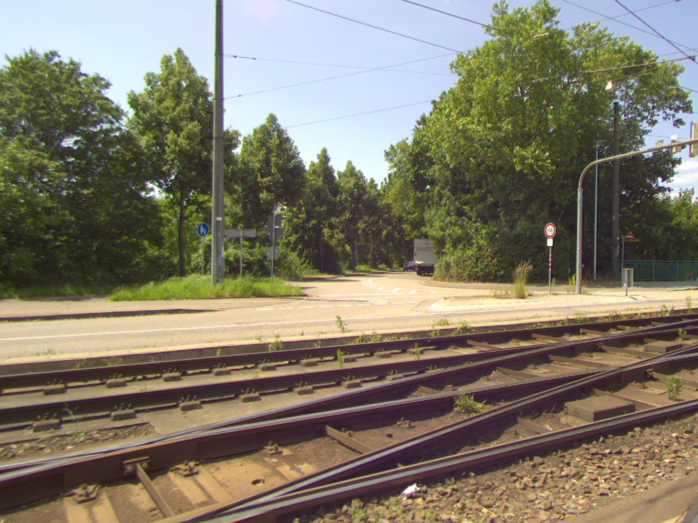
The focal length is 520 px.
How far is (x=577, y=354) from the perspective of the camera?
25.0 ft

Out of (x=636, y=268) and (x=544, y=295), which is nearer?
(x=544, y=295)

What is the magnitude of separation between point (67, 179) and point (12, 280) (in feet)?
26.3

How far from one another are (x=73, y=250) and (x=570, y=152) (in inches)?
1219

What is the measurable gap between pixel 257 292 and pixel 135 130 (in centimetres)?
1124

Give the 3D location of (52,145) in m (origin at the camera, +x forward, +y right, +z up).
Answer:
(23.19, -12.77, 4.83)

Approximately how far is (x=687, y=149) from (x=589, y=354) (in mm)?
13696

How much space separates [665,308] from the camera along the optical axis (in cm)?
1380

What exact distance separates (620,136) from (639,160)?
246cm

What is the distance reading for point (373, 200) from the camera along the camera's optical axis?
62.1 meters

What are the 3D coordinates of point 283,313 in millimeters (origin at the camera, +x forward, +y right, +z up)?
(13356, -1657, -1273)

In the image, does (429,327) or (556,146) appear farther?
(556,146)

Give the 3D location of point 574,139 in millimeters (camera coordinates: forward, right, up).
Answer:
(30828, 13895, 7230)

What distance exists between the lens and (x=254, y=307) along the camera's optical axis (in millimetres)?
14807

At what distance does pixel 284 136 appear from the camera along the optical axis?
39422 millimetres

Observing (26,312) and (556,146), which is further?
(556,146)

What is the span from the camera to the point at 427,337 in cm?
930

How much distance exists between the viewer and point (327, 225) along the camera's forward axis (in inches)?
2370

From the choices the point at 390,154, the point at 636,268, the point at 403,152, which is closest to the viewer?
the point at 636,268

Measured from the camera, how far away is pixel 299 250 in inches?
2098

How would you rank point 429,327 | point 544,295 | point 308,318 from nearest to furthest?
1. point 429,327
2. point 308,318
3. point 544,295

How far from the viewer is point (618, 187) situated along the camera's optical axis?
36.9 metres

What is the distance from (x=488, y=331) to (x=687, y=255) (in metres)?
35.1
